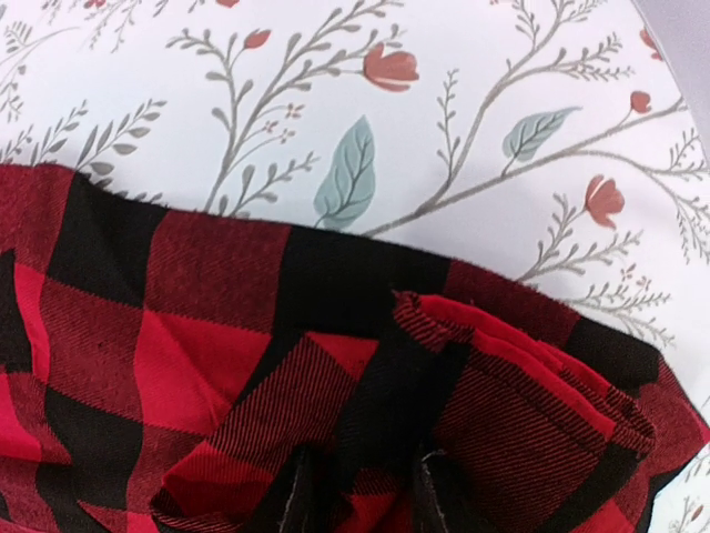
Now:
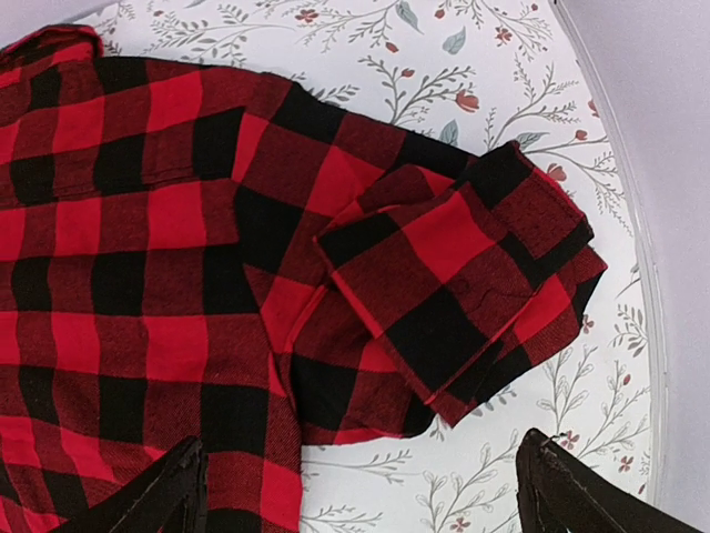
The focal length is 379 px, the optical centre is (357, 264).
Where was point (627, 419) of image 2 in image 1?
out of view
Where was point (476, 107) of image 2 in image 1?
[412, 76]
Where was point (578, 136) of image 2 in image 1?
[635, 104]
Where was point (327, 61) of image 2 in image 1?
[119, 66]
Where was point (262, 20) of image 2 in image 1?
[45, 29]
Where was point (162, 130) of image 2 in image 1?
out of view
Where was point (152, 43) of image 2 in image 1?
out of view
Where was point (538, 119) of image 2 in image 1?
[554, 79]
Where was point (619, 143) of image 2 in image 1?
[697, 106]
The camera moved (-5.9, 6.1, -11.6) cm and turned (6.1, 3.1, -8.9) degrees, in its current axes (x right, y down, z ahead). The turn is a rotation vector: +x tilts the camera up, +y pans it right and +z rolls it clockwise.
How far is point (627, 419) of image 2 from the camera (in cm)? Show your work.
In image 1: out of view, so can't triangulate
Estimated depth ≈ 19.9 cm
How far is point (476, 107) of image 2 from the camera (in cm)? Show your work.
In image 1: (412, 76)
Lens distortion: too large to triangulate
Estimated depth ≈ 22.0 cm
